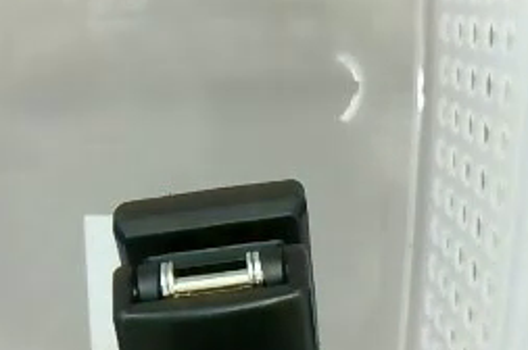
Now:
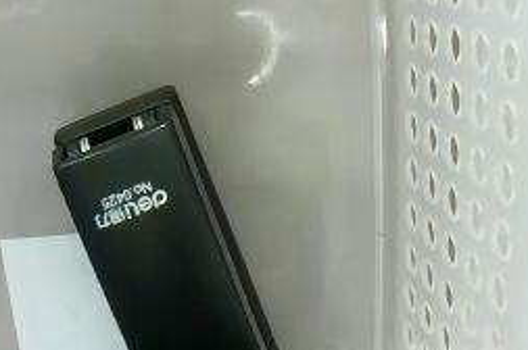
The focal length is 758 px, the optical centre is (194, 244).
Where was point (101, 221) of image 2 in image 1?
moved
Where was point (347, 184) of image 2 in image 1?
[385, 199]
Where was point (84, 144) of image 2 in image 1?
moved
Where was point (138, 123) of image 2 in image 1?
moved
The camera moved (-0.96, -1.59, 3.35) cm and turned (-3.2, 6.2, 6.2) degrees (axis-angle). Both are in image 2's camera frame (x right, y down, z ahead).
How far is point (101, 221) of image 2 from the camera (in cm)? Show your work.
Match in image 1: it moved, so can't triangulate
Estimated depth ≈ 16.0 cm
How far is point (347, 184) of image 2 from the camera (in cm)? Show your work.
Match in image 1: (385, 199)
Lens distortion: small
Without the rotation = (385, 199) rotated by (3.2, -6.2, -6.2) degrees = (293, 142)
Disparity in x = 293 - 347 = -54 px
Pixels from centre = 293 - 194 = 99 px
Depth = (focal length · move right - pixels from centre · move ahead) / disparity = (758 · (-0.96) - 99 · 3.35) / (-54) = (-727.68 - 331.65) / (-54) = -1059.33 / (-54) = 19.6 cm
